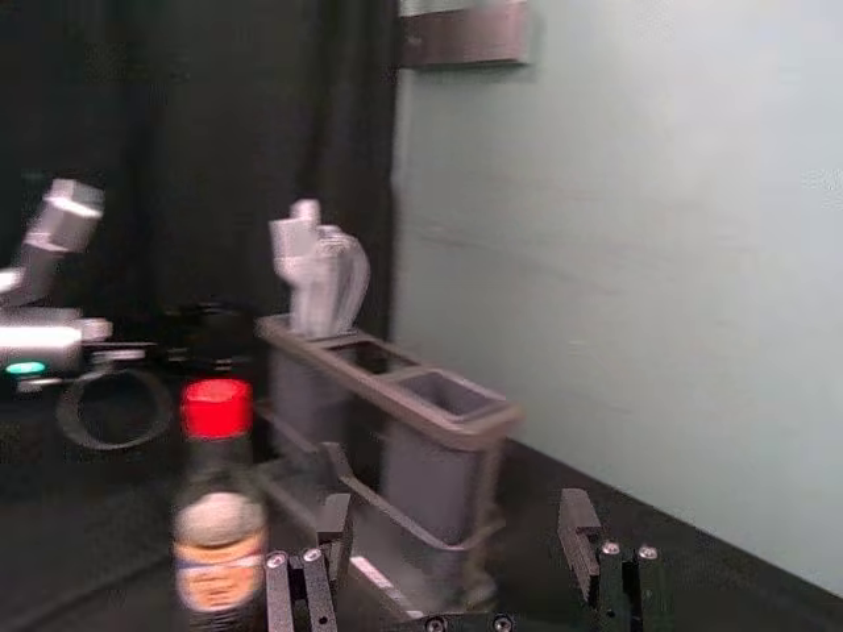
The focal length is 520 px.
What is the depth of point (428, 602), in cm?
36.0
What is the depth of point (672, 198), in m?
0.74
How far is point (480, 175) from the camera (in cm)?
94.7
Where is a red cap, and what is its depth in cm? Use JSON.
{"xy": [215, 404], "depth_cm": 27.1}
